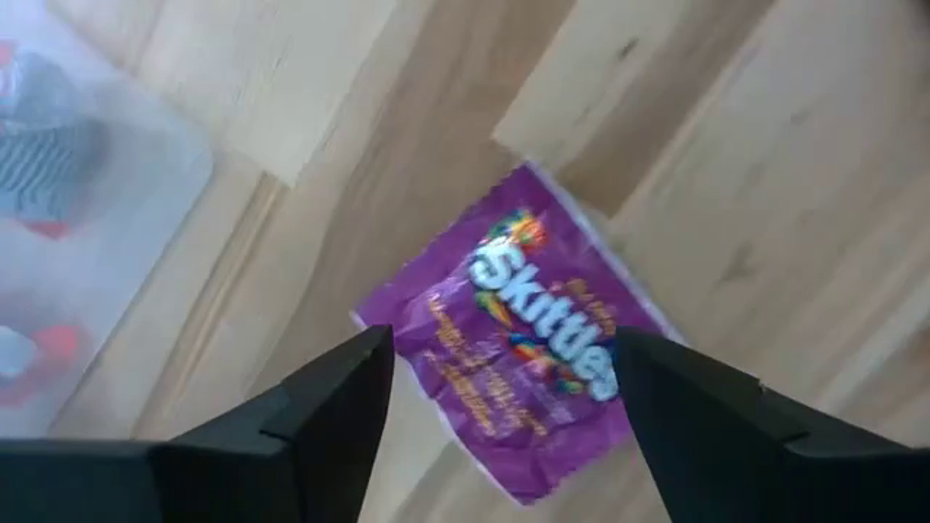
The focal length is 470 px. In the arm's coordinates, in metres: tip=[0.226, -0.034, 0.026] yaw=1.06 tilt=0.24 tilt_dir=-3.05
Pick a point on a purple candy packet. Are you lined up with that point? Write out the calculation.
Purple candy packet: at (509, 356)
Spot straight below the gripper: (516, 315)
Offset right in the picture ≈ -0.002 m
Offset up in the picture ≈ -0.014 m
Picture right, in the arm's axes = (cos(yaw), sin(yaw)) = (cos(1.06), sin(1.06)) = (0.489, 0.872)
Picture up, in the arm's axes = (-sin(yaw), cos(yaw)) = (-0.872, 0.489)
Move = offset right × picture right + offset up × picture up = -0.002 × (0.489, 0.872) + (-0.014) × (-0.872, 0.489) = (0.011, -0.009) m
Target = tip + move = (0.226, -0.034) + (0.011, -0.009) = (0.237, -0.043) m
Length of the move = √(0.011² + (-0.009)²) = 0.014 m
Lined up (within 0.02 m)? 0.014 < 0.02, so yes
